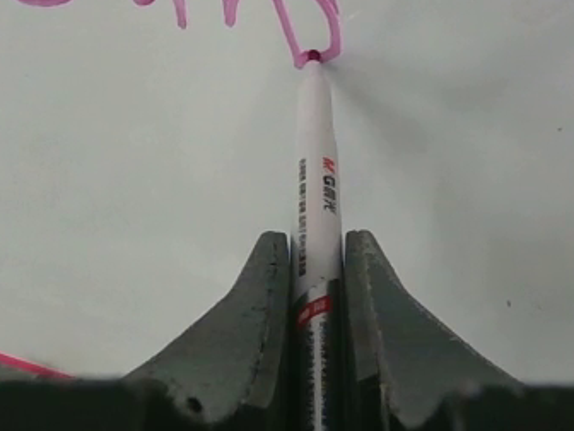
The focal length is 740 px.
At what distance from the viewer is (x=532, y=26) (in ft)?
0.536

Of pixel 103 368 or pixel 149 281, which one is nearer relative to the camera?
pixel 149 281

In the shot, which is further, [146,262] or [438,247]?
[146,262]

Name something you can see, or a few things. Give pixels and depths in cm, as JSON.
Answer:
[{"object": "whiteboard", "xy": [566, 91], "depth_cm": 17.1}, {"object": "white marker", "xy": [315, 159], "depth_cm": 15.4}]

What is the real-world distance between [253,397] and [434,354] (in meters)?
0.023

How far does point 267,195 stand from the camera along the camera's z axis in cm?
22.9

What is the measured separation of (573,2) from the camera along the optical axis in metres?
0.157

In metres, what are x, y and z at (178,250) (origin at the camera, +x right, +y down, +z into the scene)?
(-0.037, 0.012, 0.263)

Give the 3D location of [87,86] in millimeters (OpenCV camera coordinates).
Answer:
(-60, -39, 224)

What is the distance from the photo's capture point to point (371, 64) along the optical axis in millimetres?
185

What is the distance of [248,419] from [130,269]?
21.8 centimetres

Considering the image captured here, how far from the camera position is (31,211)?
0.278 meters

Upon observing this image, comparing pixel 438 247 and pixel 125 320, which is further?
pixel 125 320

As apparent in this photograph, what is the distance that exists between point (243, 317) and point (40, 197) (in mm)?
190

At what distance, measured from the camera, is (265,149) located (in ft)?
0.711

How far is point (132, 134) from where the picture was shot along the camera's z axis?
0.232 metres

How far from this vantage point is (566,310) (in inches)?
8.56
